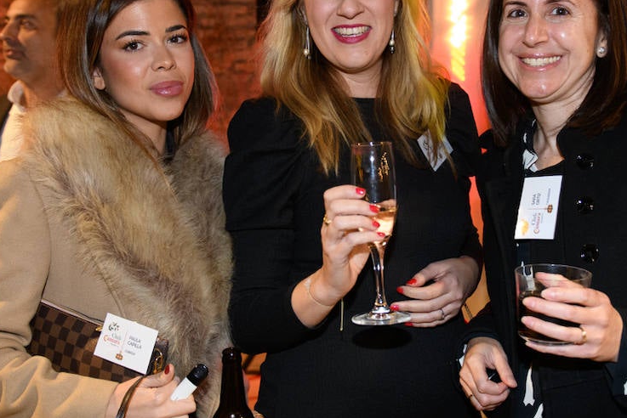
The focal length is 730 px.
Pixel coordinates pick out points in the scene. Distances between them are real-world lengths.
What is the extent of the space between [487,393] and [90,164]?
99cm

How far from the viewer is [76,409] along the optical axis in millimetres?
1511

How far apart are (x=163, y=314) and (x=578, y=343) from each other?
35.4 inches

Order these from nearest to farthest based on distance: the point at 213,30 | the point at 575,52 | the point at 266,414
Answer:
the point at 575,52, the point at 266,414, the point at 213,30

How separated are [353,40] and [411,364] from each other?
2.58 ft

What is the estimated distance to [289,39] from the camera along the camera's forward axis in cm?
188

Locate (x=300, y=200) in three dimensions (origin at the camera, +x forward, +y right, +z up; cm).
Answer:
(173, -3, 2)

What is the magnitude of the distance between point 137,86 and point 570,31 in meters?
1.00

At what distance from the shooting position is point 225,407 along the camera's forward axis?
1.67 m

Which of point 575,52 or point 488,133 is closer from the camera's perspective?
point 575,52

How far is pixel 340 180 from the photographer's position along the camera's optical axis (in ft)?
5.67

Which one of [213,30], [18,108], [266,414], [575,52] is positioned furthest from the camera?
[213,30]

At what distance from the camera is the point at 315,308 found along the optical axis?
5.03ft

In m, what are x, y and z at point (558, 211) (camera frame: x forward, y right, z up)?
(1.47, 0.50, -0.01)

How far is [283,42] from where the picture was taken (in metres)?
1.88

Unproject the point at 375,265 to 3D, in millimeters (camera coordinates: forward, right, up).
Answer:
(1461, 125, -112)

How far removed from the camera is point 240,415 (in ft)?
5.41

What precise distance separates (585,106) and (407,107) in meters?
0.49

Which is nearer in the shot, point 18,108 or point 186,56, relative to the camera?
point 186,56

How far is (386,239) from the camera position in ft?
4.60

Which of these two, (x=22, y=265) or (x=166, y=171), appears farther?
(x=166, y=171)

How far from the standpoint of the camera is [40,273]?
1573mm

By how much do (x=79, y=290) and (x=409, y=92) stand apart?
925mm
